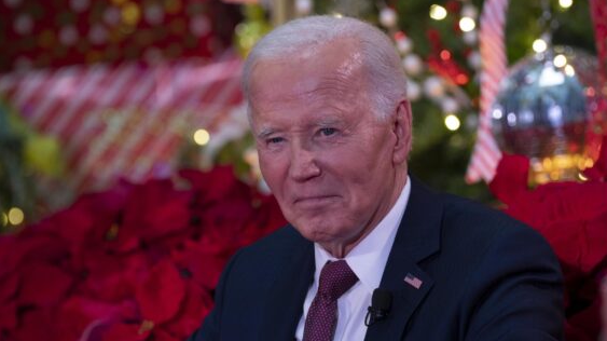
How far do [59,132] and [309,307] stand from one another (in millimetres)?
10535

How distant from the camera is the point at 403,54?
641 centimetres

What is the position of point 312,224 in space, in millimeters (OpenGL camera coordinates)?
(11, -71, -3053)

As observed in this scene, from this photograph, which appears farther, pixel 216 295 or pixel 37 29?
pixel 37 29

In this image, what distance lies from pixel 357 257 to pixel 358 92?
25 centimetres

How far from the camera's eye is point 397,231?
3114 millimetres

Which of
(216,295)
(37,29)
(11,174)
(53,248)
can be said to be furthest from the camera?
(37,29)

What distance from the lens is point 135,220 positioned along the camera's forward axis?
423 centimetres

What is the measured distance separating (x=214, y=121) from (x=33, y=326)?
321 inches

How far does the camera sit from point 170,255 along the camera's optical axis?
4.05 metres

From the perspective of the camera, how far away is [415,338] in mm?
2860

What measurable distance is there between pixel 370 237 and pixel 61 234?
49.4 inches

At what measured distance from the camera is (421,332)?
2.86 m

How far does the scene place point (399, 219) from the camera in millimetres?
3163

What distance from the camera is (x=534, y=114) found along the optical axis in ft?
14.2

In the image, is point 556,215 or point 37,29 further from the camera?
point 37,29

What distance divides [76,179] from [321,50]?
34.3ft

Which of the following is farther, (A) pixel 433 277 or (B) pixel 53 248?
(B) pixel 53 248

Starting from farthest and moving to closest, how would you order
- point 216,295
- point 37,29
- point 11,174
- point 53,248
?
1. point 37,29
2. point 11,174
3. point 53,248
4. point 216,295

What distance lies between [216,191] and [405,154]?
1.16 m

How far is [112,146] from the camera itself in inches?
518

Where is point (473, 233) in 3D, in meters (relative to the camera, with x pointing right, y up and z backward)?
(0.22, -0.08, -2.95)

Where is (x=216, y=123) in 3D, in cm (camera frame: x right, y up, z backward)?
(-45, 24, -1195)
